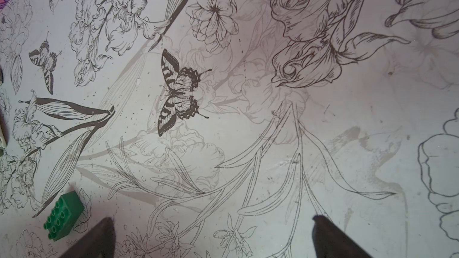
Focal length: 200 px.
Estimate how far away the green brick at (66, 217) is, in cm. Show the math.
Actual size ≈ 3.6 cm
Edges: (52, 209), (75, 222)
Size in pixels = √((75 - 52)² + (222 - 209)²) = 26 px
Distance from the camera = focal length × actual size / size in pixels = 200 × 3.6 / 26 = 27.7 cm
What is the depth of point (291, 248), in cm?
17.6
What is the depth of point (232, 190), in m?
0.198
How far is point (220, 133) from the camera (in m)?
0.202
